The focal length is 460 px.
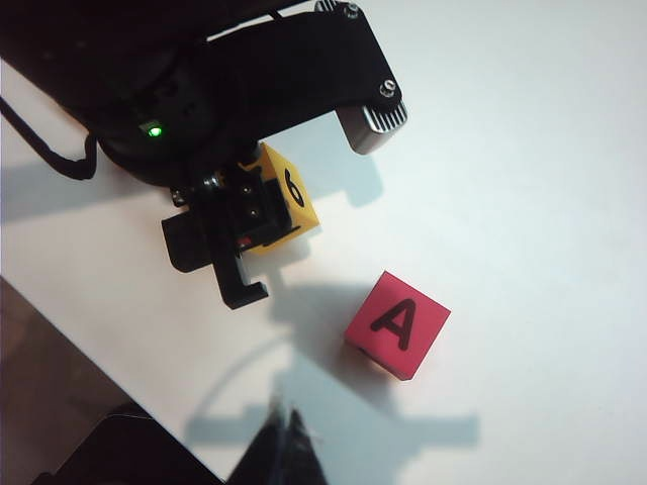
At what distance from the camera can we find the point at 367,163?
385 mm

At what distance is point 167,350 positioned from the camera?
0.344m

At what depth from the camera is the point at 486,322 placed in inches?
13.46

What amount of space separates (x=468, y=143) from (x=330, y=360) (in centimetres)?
21.1

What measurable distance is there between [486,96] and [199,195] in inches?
11.74

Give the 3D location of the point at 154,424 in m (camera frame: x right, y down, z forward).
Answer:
(-0.346, 0.364, 0.914)

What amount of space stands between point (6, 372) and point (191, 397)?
1013mm

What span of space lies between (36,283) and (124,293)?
0.072m

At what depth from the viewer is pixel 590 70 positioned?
404 mm

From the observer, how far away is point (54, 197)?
38.6 cm

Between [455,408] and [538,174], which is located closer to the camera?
[455,408]

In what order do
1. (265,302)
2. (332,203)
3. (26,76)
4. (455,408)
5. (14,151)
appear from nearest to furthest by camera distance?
(26,76)
(455,408)
(265,302)
(332,203)
(14,151)

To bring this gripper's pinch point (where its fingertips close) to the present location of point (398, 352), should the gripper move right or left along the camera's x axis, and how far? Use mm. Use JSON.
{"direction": "right", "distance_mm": 53}

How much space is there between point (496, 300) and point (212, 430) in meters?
0.228

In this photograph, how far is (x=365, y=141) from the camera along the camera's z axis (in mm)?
216

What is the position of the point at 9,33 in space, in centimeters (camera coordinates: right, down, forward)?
(-7.7, -5.0, 11.1)

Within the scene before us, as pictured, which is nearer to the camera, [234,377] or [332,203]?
[234,377]

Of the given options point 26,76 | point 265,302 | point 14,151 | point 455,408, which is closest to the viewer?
point 26,76

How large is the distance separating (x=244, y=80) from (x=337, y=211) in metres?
0.196

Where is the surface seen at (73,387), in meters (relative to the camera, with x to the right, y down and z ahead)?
(-0.589, 0.337, 1.063)

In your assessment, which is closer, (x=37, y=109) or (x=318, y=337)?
(x=318, y=337)

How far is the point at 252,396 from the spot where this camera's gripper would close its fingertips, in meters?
0.252

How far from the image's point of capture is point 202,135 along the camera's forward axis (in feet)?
0.590

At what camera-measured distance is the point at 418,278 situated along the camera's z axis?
1.161 ft

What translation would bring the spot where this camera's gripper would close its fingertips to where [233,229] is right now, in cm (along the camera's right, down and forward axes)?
(-3.2, -4.2, 10.2)

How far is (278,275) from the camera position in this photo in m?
0.359

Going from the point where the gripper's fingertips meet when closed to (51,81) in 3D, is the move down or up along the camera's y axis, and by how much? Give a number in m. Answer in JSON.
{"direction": "up", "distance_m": 0.082}
